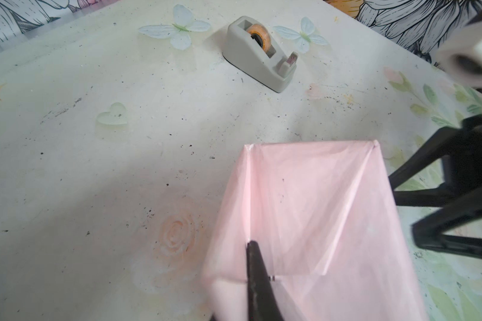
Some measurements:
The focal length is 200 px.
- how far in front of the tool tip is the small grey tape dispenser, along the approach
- 26.0 centimeters.
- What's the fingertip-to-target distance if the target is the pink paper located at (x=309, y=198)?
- 4.3 centimeters.
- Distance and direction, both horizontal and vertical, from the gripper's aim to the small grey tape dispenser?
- Right 1.3 centimeters / up 6.3 centimeters.
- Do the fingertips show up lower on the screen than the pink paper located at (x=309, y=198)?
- Yes.
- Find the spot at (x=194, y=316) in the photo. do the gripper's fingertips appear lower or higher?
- Higher.
